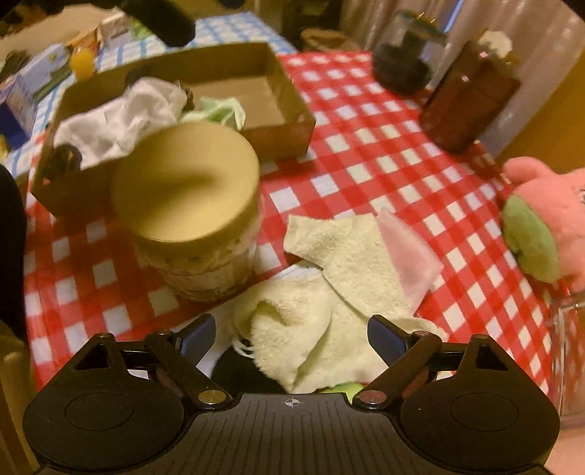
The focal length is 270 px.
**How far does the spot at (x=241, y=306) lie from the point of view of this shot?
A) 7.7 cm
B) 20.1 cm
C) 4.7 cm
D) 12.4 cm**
B

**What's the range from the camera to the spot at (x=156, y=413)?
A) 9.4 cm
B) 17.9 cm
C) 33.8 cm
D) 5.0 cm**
D

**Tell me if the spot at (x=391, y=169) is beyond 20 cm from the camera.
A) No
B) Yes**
B

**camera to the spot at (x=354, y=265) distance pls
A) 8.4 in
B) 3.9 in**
A

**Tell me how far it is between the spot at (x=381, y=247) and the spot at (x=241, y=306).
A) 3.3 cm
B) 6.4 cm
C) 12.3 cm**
C

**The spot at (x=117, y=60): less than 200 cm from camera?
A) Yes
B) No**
A

